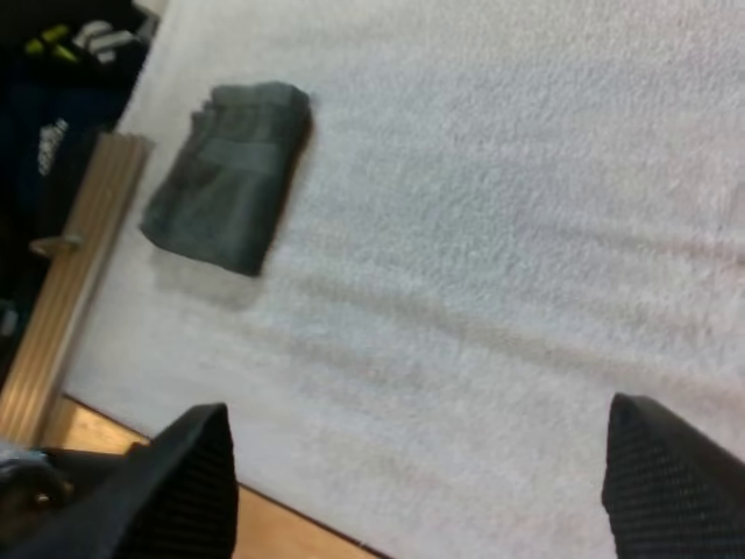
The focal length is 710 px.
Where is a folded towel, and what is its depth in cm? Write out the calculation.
Position in the image: (227, 174)
Endpoints: (197, 259), (255, 84)
Apparent span = sqrt((255 - 197)**2 + (259 - 84)**2) = 184 px
Real span ~ 14.8 cm
Distance = focal length * real span / apparent span = 710 * 14.8 / 184 = 57.1 cm
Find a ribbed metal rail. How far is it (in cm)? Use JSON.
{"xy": [64, 292], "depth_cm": 69.8}
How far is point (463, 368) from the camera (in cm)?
42.4
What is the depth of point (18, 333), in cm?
122.1
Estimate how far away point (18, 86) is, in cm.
113.8
